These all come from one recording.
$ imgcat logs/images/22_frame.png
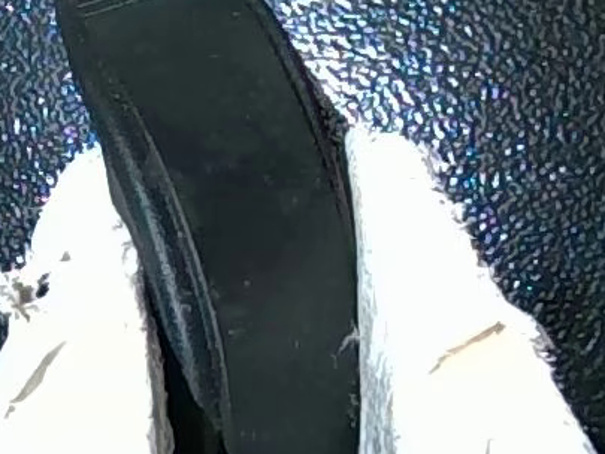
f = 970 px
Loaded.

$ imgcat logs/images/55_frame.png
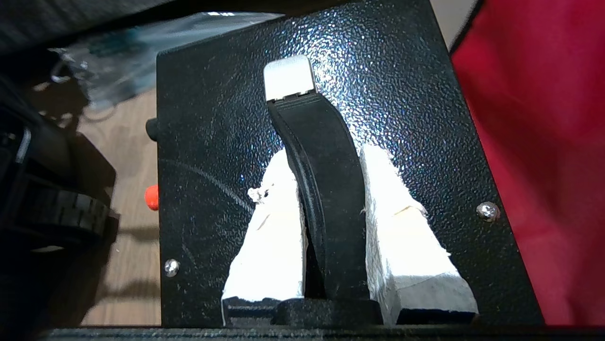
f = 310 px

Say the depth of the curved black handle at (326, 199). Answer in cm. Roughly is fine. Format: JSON {"result_cm": 11}
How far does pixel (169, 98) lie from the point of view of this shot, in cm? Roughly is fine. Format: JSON {"result_cm": 16}
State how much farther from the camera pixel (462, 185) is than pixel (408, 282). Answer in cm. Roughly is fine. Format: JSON {"result_cm": 5}
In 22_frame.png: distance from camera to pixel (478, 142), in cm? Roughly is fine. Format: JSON {"result_cm": 13}
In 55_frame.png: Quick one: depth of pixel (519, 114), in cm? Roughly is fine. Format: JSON {"result_cm": 24}
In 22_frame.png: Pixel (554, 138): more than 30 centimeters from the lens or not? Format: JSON {"result": false}
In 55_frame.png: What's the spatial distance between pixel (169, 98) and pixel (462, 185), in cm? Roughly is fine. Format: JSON {"result_cm": 14}
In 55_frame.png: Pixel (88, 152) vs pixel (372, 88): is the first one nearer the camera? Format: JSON {"result": false}
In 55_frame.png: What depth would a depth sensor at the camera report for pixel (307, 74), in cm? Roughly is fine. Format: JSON {"result_cm": 14}
